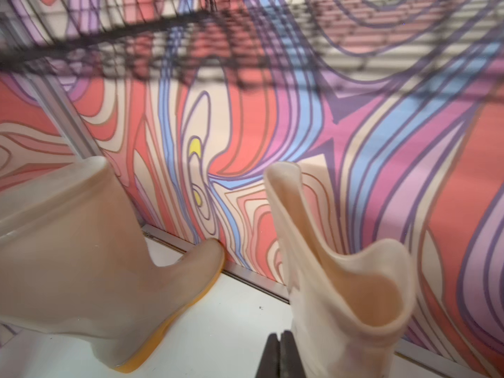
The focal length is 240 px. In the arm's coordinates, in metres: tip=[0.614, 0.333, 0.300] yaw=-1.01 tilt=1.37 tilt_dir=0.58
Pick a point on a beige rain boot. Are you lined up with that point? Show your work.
Beige rain boot: pixel (59, 271)
Spot straight below the gripper: (284, 345)
Gap right in the image ≈ -0.237 m
Gap up in the image ≈ 0.108 m
Image right, in the arm's axes = (cos(yaw), sin(yaw)) = (cos(-1.01), sin(-1.01)) = (0.532, -0.847)
Image up, in the arm's axes = (-sin(yaw), cos(yaw)) = (0.847, 0.532)
Move = gap right · image right + gap up · image up = -0.237 · (0.532, -0.847) + 0.108 · (0.847, 0.532) = (-0.035, 0.258) m
Target = tip + move = (0.614, 0.333) + (-0.035, 0.258) = (0.579, 0.591) m
Length of the move = √((-0.035)² + 0.258²) = 0.260 m
Lined up (within 0.02 m)? 0.260 ≥ 0.02, so no
